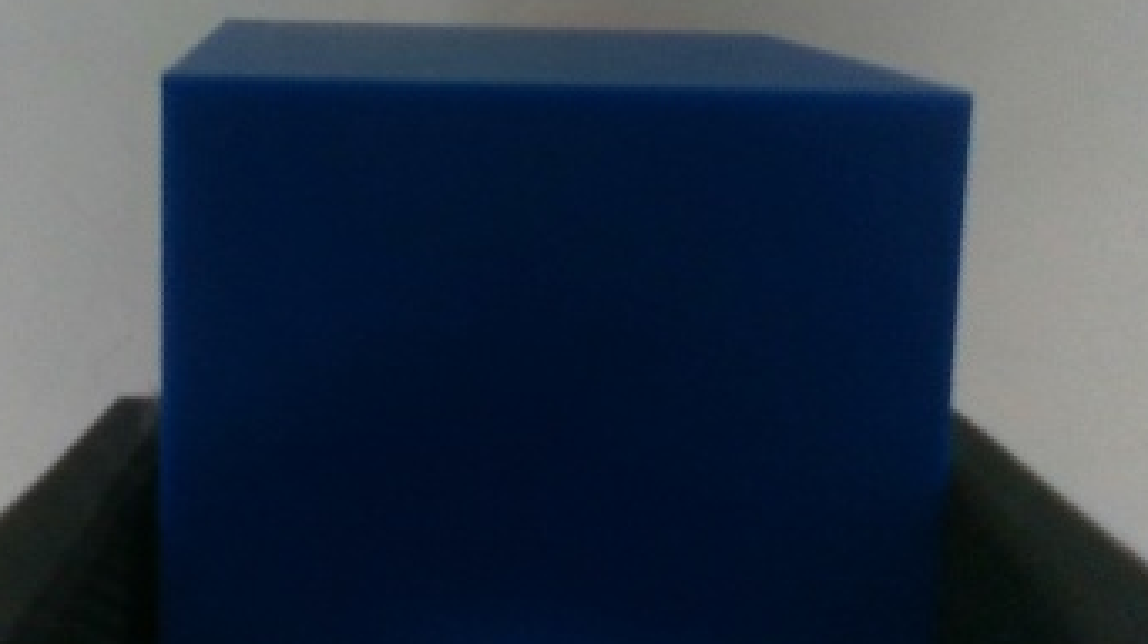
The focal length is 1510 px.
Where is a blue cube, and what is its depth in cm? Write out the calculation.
Pixel: (562, 360)
Edges: (163, 367), (952, 376)
Size in pixels = sqrt((952 - 163)^2 + (376 - 367)^2) = 789 px
True size: about 5.4 cm
Distance = focal length * true size / size in pixels = 1510 * 5.4 / 789 = 10.3 cm
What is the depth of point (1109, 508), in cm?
26.6
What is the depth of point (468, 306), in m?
0.101
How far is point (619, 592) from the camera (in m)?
0.104
